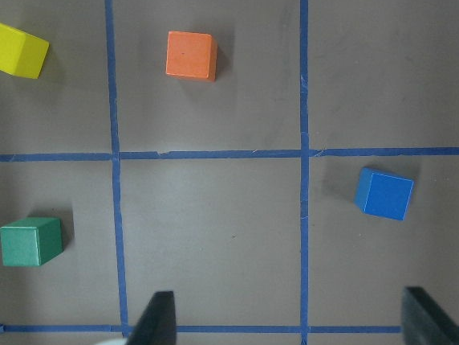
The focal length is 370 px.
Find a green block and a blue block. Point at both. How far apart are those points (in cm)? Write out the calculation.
Green block: pixel (30, 239), depth ~ 44.9 cm
Blue block: pixel (383, 192), depth ~ 42.8 cm
Gap in the image plane ~ 42.3 cm
Depth gap = 44.9 - 42.8 = 2.1 cm
Total distance = sqrt(gap in the image plane**2 + depth gap**2) = sqrt(42.3**2 + 2.1**2) = 42.4 cm
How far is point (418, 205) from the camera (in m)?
0.480
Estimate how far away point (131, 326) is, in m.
0.512
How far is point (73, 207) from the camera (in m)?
0.496
